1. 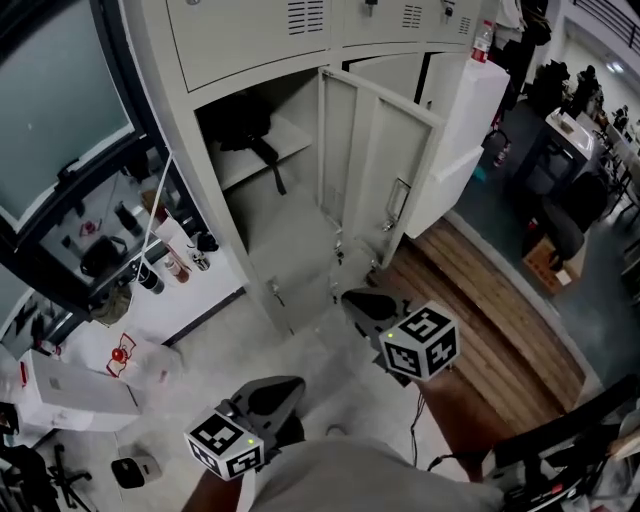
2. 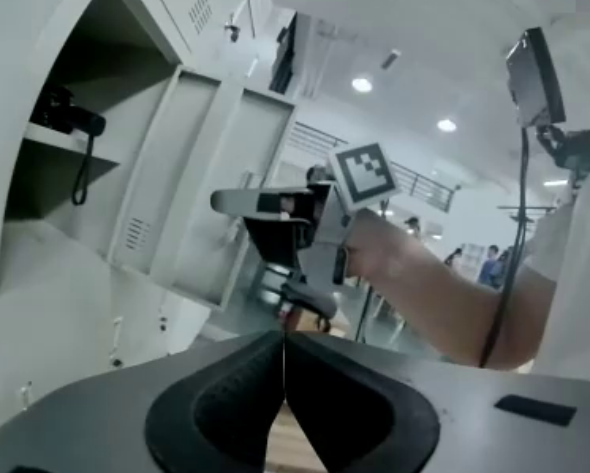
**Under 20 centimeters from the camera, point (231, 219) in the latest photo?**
No.

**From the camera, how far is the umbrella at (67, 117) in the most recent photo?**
About 24.9 centimeters.

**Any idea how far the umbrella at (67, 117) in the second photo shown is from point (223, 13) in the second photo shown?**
About 40.3 centimeters.

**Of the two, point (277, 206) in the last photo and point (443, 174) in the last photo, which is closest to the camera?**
Point (277, 206) in the last photo.

